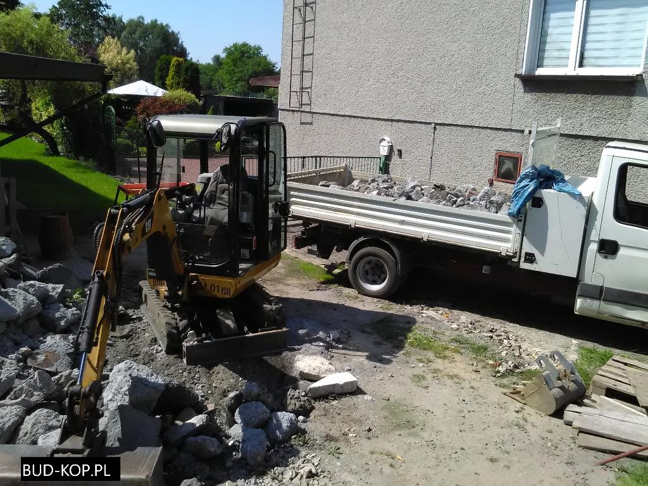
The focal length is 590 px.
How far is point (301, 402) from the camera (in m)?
5.422
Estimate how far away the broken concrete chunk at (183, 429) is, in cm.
459.8
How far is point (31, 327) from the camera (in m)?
5.824
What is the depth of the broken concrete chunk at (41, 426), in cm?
423.4
